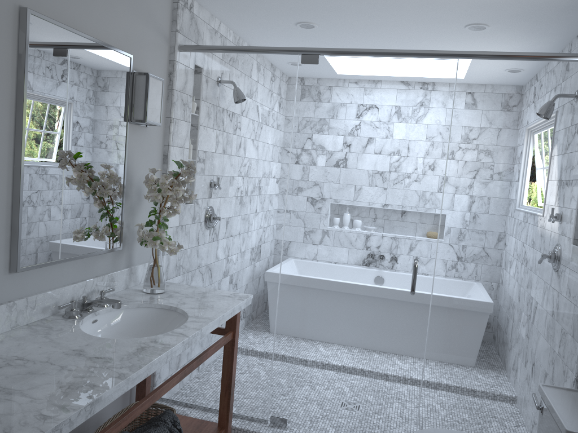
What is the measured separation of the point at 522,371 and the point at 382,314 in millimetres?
1506

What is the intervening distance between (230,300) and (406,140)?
5158mm

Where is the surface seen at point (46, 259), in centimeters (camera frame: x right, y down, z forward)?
(-99, 17, 204)

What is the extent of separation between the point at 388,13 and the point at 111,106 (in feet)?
5.55

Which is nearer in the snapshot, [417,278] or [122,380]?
[122,380]

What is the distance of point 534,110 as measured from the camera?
6.70m

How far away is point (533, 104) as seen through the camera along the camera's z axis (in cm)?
678

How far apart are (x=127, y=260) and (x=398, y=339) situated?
12.2ft

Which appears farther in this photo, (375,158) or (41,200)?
(375,158)

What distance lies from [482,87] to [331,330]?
4300 millimetres

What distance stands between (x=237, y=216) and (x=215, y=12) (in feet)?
10.9

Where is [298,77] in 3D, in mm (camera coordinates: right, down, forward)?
(156, -2203, 7925)

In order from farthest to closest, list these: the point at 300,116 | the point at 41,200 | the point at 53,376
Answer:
1. the point at 300,116
2. the point at 41,200
3. the point at 53,376

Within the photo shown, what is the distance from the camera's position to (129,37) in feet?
8.14

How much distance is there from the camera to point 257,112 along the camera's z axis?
7.10m

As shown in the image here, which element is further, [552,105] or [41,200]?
[552,105]

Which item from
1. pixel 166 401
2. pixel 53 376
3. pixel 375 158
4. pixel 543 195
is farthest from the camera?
pixel 375 158

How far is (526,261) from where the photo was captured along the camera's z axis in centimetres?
566

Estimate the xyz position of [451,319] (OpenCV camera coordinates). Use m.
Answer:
(1.81, 1.14, 5.56)

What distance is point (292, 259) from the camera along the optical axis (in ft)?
22.3

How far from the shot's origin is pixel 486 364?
5.63 m

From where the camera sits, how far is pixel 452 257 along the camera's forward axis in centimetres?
645

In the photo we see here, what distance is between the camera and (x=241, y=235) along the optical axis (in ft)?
20.5
